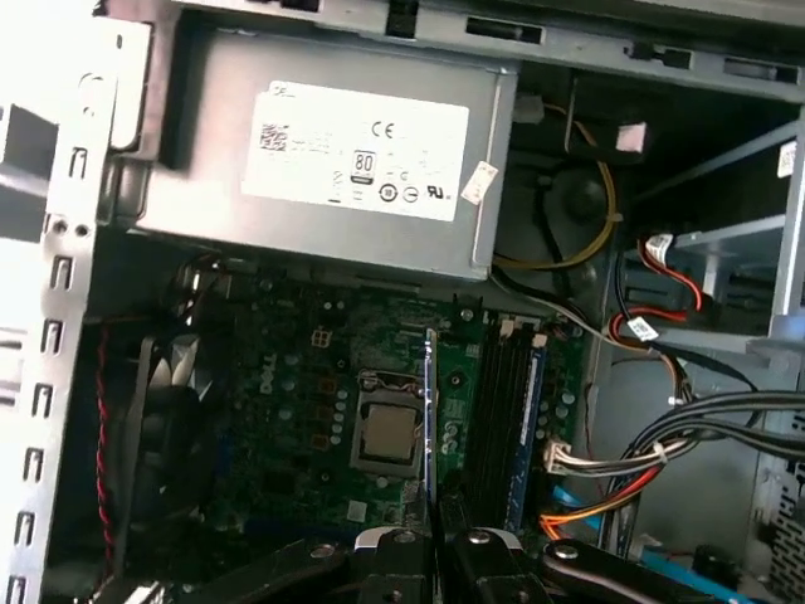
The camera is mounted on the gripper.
required jaw opening for the power supply: 80 millimeters
the power supply max extent: 119 millimeters
the power supply depth value: 182 millimeters
